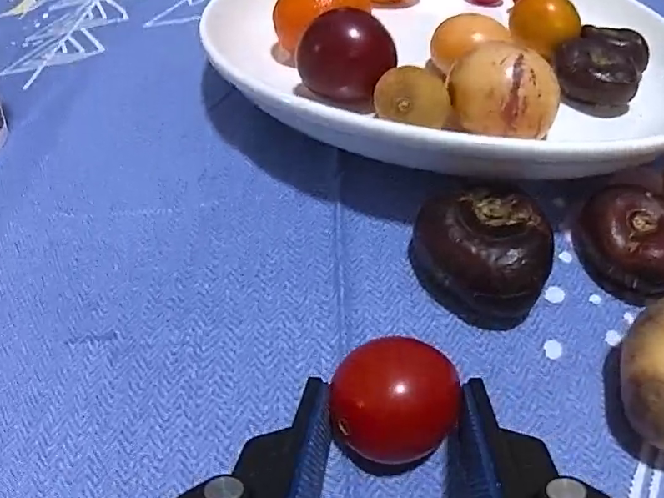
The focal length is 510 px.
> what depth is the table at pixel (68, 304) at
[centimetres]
14.4
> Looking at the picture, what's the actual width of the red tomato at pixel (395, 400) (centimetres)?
3.0
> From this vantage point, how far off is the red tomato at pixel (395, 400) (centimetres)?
10.8
